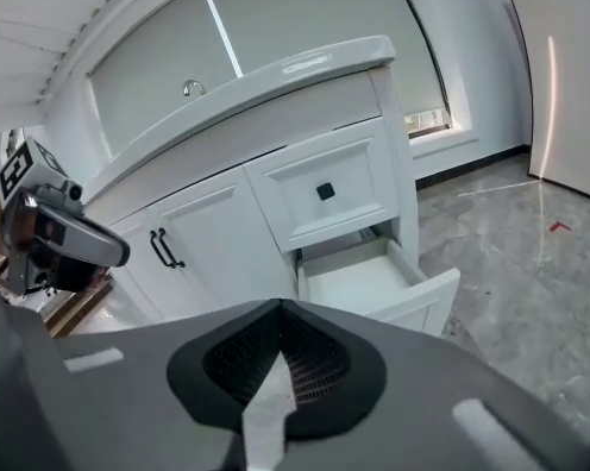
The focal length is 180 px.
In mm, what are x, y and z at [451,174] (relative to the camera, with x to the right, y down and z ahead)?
(1412, -503, 1266)

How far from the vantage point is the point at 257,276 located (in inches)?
19.04

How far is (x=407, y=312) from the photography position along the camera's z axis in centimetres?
25.2

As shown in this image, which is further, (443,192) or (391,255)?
(443,192)

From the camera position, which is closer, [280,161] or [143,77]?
[280,161]

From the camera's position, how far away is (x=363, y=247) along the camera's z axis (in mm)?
492

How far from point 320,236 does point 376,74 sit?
366 millimetres

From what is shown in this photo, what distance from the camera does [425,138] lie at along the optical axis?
1226 mm

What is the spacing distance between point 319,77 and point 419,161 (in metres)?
1.406

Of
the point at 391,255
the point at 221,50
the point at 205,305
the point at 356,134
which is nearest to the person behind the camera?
the point at 356,134

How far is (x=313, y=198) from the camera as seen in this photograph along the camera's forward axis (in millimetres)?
378

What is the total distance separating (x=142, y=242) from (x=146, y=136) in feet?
1.042

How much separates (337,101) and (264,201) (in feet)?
0.833

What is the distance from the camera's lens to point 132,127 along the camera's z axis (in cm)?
126.1

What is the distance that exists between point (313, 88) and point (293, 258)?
1.344ft

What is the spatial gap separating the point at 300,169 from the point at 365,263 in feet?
1.085

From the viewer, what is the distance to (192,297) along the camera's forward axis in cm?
53.8

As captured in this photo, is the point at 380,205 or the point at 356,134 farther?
the point at 380,205

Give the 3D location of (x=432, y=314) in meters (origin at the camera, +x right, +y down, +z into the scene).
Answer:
(0.236, 0.142, 0.263)

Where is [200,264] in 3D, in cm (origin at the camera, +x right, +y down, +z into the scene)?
(-26.4, 8.7, 46.9)

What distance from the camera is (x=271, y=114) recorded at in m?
0.295

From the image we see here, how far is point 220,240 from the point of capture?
431mm

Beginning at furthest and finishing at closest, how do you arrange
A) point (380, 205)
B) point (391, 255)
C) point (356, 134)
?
point (391, 255)
point (380, 205)
point (356, 134)
